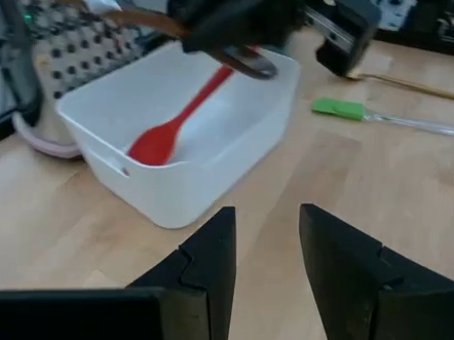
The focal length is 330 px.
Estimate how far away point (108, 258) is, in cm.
26.0
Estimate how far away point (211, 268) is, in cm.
6.5
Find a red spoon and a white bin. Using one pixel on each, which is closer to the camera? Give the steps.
Red spoon: pixel (177, 125), depth ≈ 32.4 cm
White bin: pixel (210, 171), depth ≈ 25.9 cm
Comparison: 25.9 < 32.4
Closer to the camera: white bin
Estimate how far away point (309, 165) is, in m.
0.34
